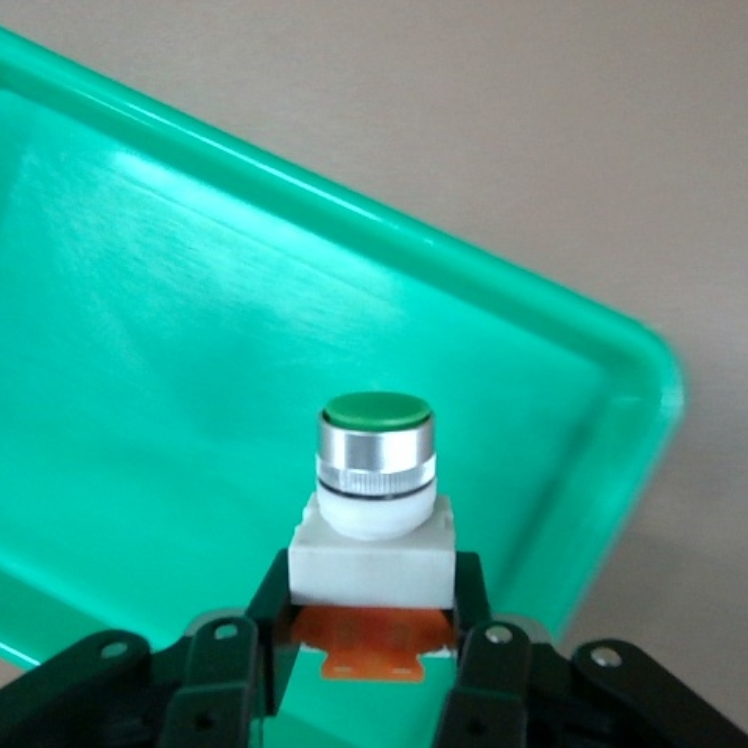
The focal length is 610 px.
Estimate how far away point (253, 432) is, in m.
0.269
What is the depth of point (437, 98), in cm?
24.0
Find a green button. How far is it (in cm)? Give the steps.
Pixel: (359, 412)
Edge pixels: (324, 412), (430, 412)
Apparent span = 430 − 324 = 106 px
Actual span ≈ 2.3 cm
Distance = focal length × actual span / apparent span = 610 × 2.3 / 106 = 13.2 cm
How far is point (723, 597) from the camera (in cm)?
26.1
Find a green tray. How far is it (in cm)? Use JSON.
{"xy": [148, 296], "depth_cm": 26.4}
